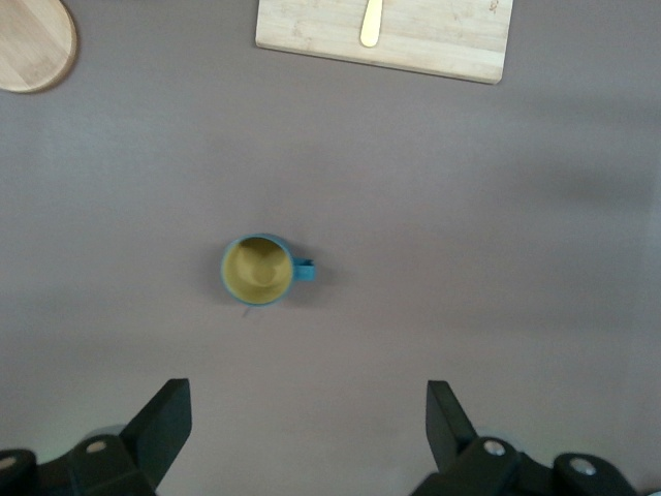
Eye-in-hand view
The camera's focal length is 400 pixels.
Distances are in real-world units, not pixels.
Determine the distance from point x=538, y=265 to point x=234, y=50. around 20.3 inches
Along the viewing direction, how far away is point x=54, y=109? around 20.0 inches
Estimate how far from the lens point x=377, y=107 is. around 21.3 inches
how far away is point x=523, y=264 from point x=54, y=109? around 26.3 inches
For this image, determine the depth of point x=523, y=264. around 22.8 inches
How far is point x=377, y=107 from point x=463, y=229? around 8.2 inches
